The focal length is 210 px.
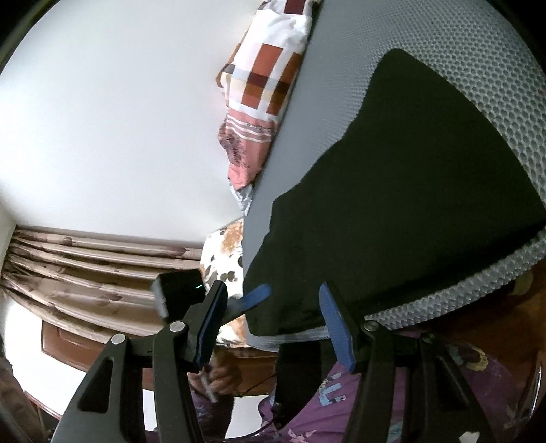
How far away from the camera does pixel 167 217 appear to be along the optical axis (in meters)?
0.990

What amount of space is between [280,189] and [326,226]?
23.0 centimetres

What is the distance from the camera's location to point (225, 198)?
0.911 m

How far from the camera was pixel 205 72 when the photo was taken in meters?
0.451

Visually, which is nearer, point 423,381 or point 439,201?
point 423,381

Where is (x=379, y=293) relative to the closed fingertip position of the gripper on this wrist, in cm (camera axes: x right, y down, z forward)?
(7.7, 0.9, 0.7)

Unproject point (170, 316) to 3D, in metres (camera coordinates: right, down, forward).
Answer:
(-0.122, 0.099, 0.213)

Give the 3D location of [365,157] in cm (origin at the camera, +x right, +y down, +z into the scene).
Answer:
(7.7, -6.3, 15.5)

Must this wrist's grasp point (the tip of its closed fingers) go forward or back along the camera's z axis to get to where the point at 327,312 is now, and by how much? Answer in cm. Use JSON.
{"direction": "back", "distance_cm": 2.7}

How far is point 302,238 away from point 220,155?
0.585 meters

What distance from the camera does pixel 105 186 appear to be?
75.3 cm

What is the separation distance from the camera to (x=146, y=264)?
1036 mm

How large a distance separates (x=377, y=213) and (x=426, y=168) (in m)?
0.052

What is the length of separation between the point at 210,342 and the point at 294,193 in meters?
0.249

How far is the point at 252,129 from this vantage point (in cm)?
45.8

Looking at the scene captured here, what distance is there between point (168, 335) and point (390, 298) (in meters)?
0.139

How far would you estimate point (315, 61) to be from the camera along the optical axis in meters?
0.269

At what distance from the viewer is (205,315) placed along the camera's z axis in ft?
0.280

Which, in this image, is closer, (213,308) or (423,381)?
(423,381)

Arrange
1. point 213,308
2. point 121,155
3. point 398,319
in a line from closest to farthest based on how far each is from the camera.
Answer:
point 213,308 < point 398,319 < point 121,155

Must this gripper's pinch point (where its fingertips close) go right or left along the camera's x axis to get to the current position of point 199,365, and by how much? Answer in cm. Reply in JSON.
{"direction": "left", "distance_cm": 2.9}

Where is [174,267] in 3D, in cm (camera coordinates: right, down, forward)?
(-55.0, 19.1, 106.4)

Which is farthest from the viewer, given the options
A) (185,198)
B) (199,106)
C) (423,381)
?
(185,198)

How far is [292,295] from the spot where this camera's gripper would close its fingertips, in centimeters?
15.6

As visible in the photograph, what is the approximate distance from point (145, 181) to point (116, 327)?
31.93 inches

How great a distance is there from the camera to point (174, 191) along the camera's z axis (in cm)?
84.3

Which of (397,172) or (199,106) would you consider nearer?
(397,172)
